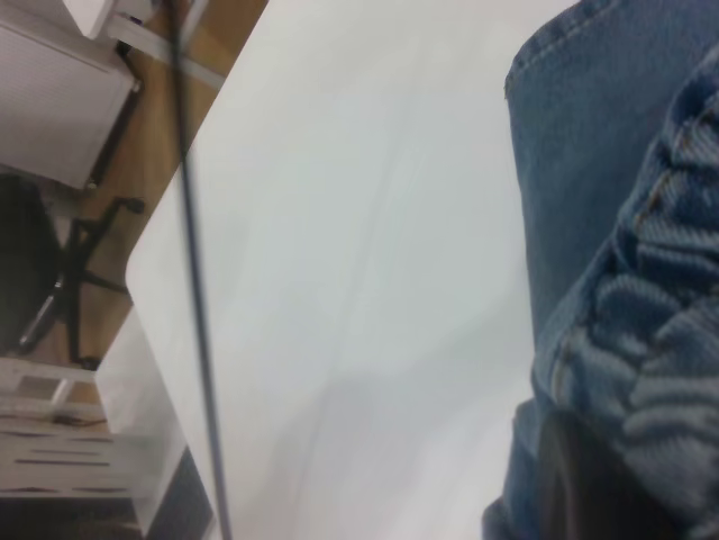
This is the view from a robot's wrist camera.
- Say whether pixel (449, 460) sits closer to the lens than pixel (331, 311) does.
[A] No [B] Yes
- [B] Yes
- Say whether pixel (237, 293) sits closer to the lens than pixel (272, 453) does.
[A] No [B] Yes
- [A] No
- Say whether pixel (269, 304) sits closer to the lens than pixel (17, 253) does.
[A] No [B] Yes
- [B] Yes
